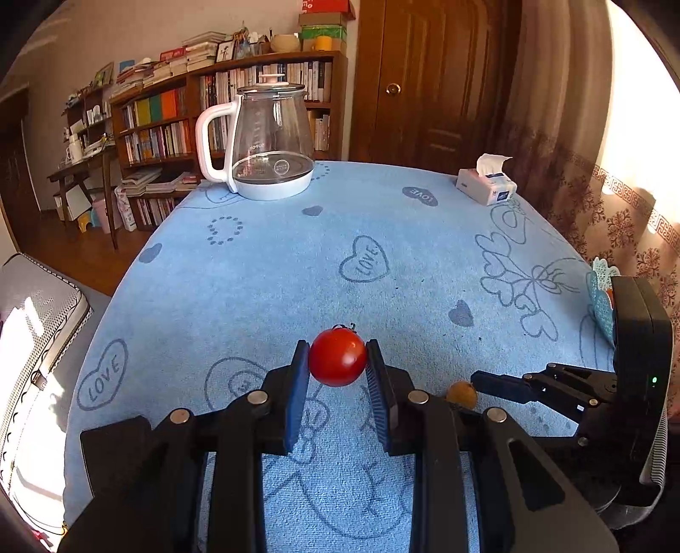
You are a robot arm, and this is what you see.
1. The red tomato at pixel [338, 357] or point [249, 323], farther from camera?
point [249, 323]
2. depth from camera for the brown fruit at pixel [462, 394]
17.2 centimeters
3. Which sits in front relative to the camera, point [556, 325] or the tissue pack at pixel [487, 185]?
point [556, 325]
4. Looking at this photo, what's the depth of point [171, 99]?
107.1 centimeters
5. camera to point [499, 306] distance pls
26.5 centimeters
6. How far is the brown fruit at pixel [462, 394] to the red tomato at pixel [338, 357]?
12.8 centimeters
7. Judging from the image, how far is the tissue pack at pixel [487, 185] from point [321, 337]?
49.8 centimeters
